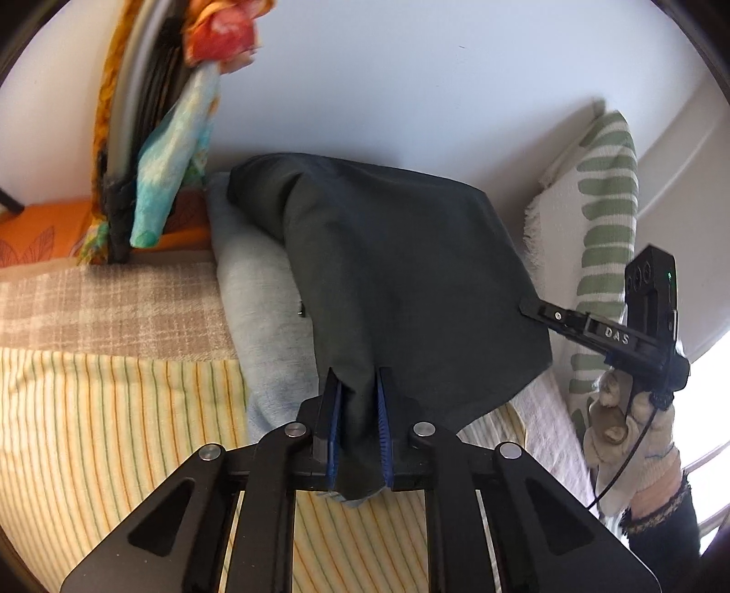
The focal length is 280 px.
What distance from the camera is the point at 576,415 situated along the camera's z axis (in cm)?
37.5

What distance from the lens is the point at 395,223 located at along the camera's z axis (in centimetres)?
21.3

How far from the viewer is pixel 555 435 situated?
0.30 meters

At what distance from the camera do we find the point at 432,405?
0.489 ft

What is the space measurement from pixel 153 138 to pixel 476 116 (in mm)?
332

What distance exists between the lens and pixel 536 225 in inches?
16.05

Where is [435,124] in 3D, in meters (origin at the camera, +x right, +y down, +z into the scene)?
(0.085, -0.200, 0.264)

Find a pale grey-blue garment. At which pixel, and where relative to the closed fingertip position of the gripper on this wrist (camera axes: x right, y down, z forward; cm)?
[255,292], offset (-6.7, -4.0, 3.9)

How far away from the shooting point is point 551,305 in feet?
0.69

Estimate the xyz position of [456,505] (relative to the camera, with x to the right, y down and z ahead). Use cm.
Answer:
(2.1, 4.5, 4.7)

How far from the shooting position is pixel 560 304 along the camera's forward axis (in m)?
0.40

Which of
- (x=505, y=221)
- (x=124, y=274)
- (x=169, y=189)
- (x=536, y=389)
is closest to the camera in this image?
(x=169, y=189)

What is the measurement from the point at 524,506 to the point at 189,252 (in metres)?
0.24

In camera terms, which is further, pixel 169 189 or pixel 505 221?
pixel 505 221

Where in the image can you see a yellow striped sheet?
(114, 419)

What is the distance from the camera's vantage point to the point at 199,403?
0.14 meters

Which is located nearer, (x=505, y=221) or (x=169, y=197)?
(x=169, y=197)

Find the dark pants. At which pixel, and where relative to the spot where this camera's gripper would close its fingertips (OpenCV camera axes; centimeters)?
(401, 283), offset (2.8, -4.6, 5.5)

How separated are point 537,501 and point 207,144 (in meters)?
0.21

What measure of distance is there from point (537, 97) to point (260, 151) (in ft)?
1.20
